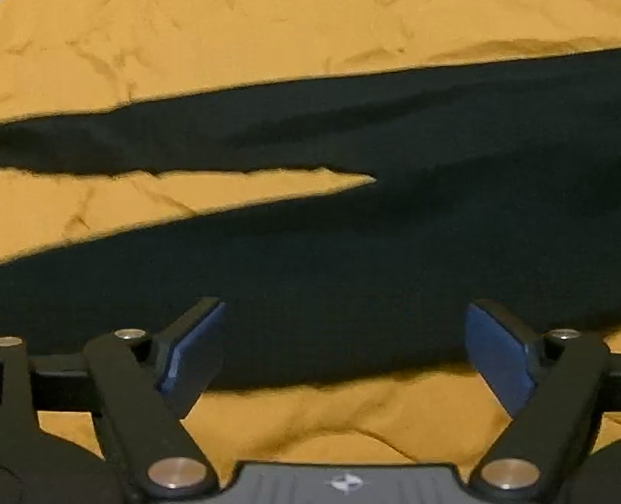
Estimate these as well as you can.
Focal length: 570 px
The point at 455,351 or the point at 136,281, which one's closer?
The point at 455,351
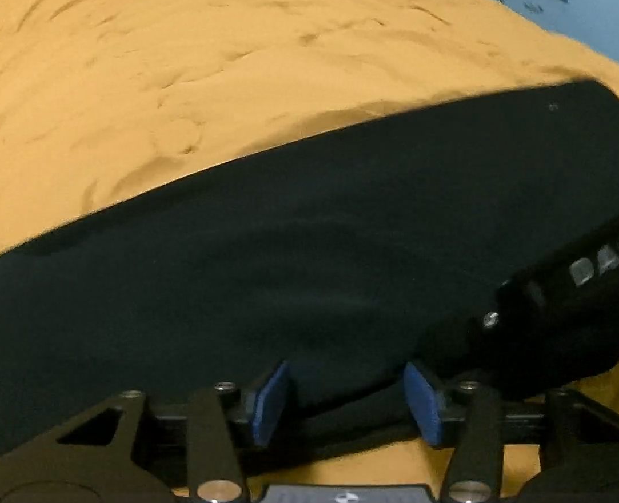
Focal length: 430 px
The point at 136,298 or the point at 316,41, which one's closer?
The point at 136,298
